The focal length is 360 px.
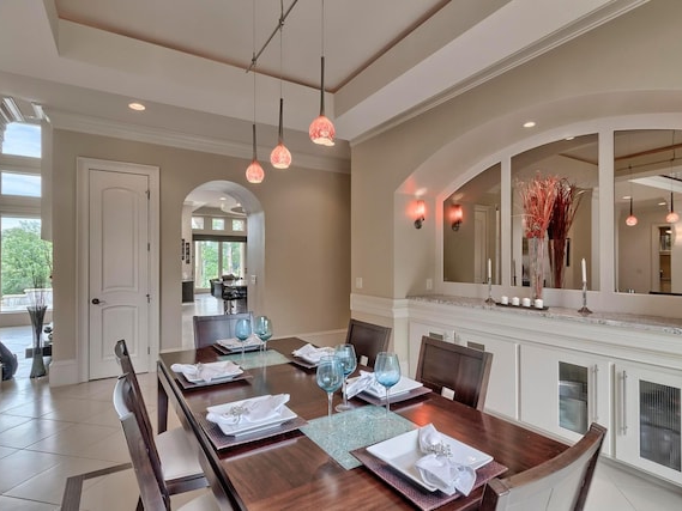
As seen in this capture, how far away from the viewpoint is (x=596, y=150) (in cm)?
281

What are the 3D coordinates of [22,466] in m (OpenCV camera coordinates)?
(-2.16, 1.43, 2.52)

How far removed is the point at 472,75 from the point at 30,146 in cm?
812

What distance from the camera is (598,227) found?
280 centimetres

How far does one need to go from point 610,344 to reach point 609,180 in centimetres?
129

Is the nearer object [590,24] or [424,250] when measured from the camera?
[590,24]

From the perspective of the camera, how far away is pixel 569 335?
2471mm

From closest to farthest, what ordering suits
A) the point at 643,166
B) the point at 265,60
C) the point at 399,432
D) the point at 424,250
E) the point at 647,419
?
the point at 399,432 < the point at 647,419 < the point at 643,166 < the point at 265,60 < the point at 424,250

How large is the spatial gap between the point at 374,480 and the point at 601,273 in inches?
103

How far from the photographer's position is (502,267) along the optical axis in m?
3.49

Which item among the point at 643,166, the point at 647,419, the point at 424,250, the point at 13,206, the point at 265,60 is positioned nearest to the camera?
the point at 647,419

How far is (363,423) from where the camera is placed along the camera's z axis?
137cm

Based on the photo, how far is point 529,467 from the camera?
1057 millimetres

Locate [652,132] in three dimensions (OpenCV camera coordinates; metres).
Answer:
(2.18, -0.86, 2.50)

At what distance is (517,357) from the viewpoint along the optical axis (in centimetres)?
283

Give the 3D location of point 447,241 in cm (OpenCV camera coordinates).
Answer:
(120, -16, 408)

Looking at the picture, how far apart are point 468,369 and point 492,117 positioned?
82.2 inches

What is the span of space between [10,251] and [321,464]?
9232 millimetres

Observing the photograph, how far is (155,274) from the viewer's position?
177 inches

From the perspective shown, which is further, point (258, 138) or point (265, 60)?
point (258, 138)

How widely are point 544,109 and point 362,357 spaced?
2.22 metres

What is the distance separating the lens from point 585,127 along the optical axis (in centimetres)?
283

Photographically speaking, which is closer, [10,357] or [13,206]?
[10,357]
